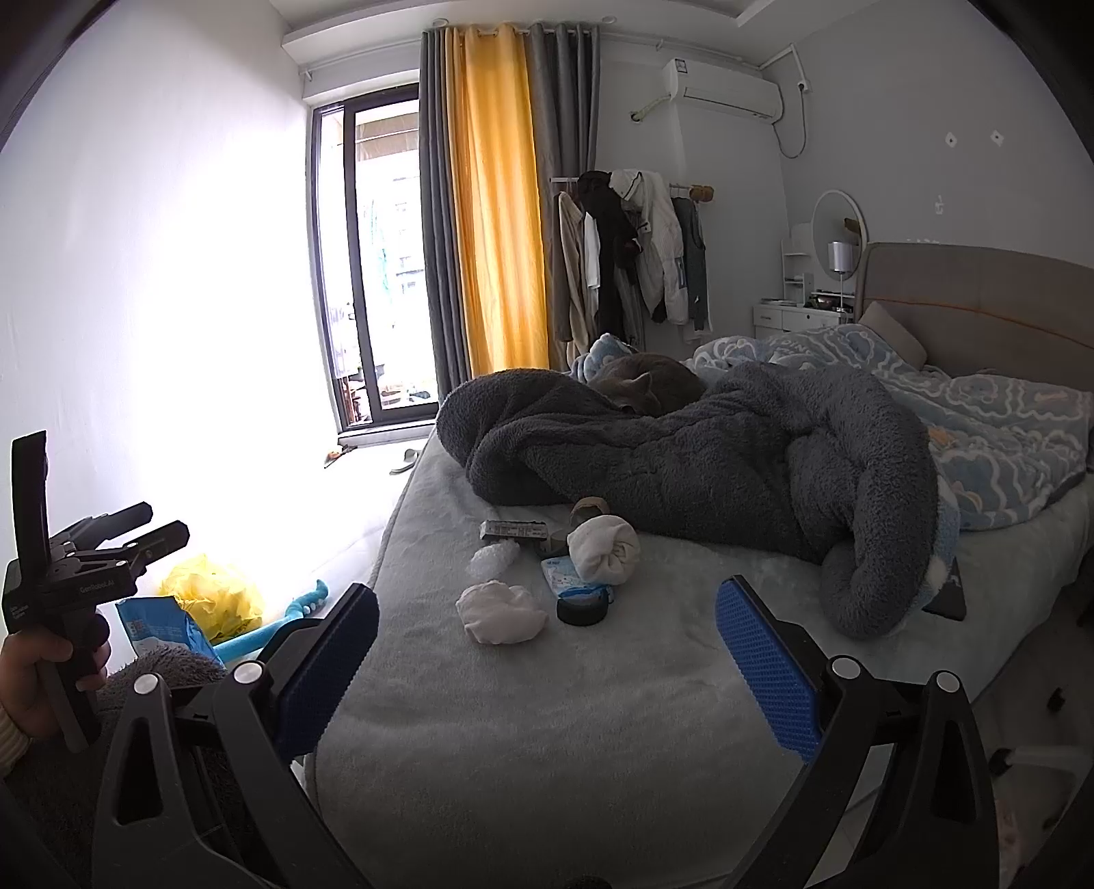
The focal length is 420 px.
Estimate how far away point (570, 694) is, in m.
0.28
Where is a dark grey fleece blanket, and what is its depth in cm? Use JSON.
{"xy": [807, 464], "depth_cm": 39.3}
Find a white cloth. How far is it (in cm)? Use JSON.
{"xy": [606, 550], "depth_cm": 37.9}
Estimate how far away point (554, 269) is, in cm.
184.9
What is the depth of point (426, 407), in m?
2.57
